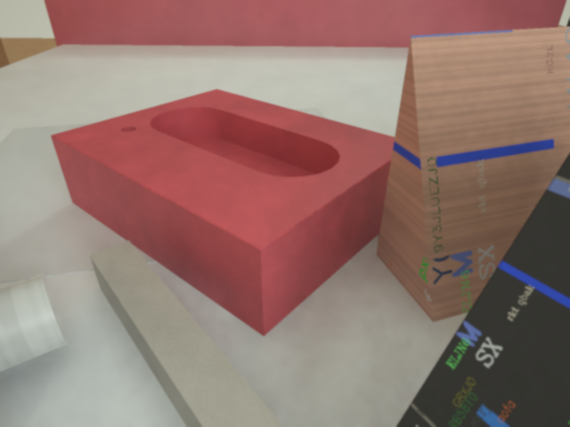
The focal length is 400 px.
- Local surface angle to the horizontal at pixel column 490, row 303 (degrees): 59°
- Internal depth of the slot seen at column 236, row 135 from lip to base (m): 0.022 m
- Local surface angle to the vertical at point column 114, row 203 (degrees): 0°
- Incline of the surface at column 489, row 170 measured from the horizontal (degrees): 65°
